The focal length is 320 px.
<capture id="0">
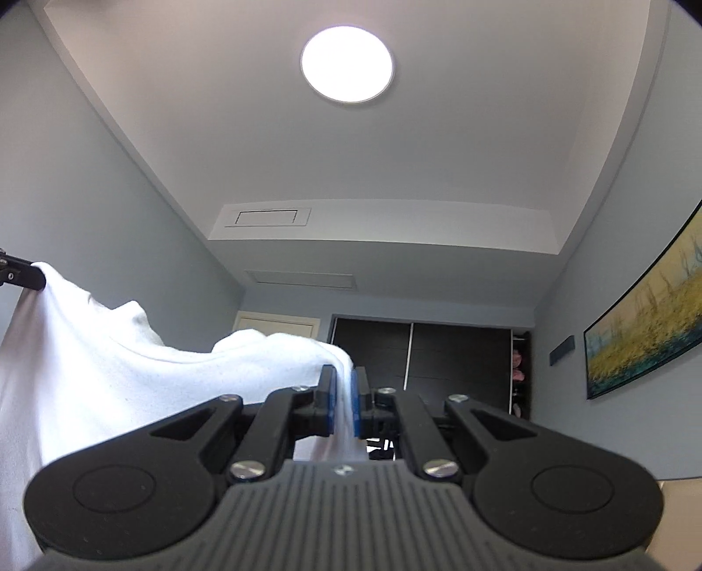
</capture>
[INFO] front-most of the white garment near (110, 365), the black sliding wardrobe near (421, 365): the white garment
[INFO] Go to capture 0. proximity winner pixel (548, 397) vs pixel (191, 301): pixel (548, 397)
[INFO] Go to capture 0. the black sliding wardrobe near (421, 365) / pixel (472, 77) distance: 7.2 feet
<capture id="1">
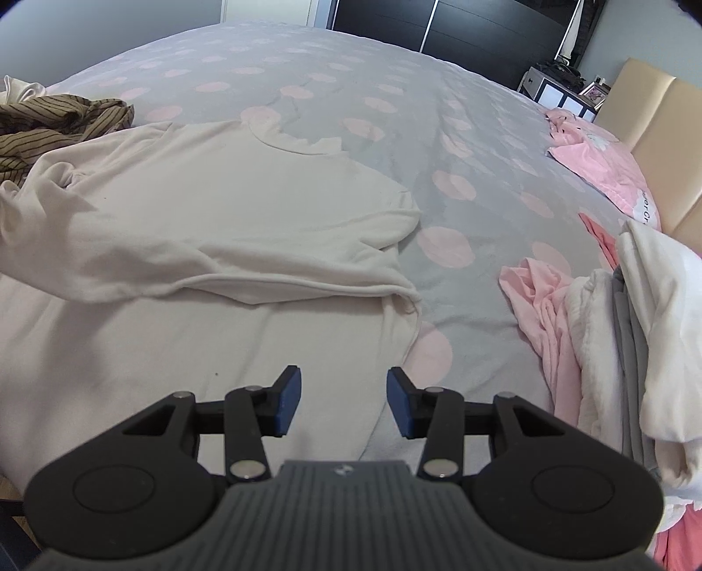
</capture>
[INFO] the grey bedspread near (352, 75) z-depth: 2.3 feet
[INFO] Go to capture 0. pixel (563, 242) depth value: 5.8 feet
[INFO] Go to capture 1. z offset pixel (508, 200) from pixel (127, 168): 0.4 feet
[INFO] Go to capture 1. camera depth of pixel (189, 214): 1.0 feet
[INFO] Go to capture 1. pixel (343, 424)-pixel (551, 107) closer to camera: pixel (343, 424)
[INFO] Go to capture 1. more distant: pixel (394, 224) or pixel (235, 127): pixel (235, 127)
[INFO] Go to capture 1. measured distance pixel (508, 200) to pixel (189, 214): 1.5 feet
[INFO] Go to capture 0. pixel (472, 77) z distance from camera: 4.1 feet
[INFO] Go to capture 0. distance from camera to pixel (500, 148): 5.3 feet
